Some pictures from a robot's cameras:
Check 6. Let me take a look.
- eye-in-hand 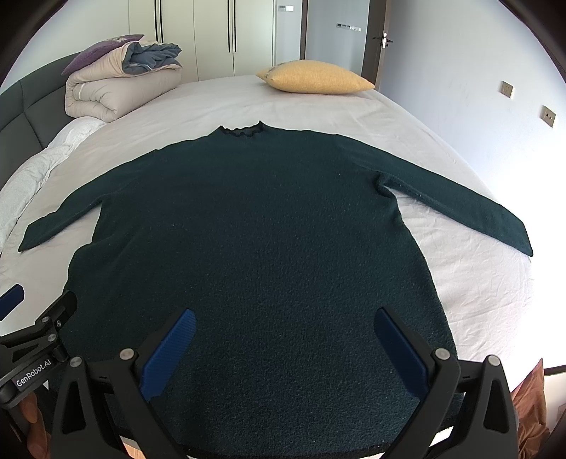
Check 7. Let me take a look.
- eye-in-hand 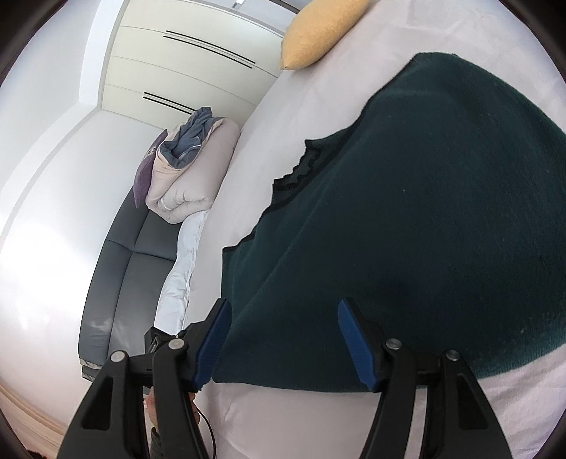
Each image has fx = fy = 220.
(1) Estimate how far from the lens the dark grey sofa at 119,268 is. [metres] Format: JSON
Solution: {"value_m": 1.178}
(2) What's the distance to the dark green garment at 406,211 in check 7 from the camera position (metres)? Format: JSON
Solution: {"value_m": 0.122}
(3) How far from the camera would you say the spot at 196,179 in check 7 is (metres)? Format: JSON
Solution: {"value_m": 1.082}
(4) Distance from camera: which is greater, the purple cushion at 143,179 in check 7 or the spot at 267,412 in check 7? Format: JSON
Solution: {"value": "purple cushion at 143,179 in check 7"}
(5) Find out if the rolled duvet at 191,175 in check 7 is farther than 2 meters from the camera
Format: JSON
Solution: {"value": false}
